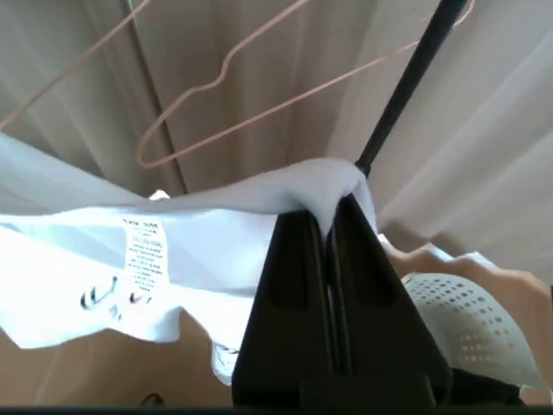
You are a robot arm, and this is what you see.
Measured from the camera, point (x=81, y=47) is 29.9 in away.
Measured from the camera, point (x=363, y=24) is 21.8 in away.
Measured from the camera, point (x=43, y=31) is 27.7 in away.
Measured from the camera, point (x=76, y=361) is 46.4 in away.
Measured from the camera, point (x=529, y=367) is 37.3 in away.
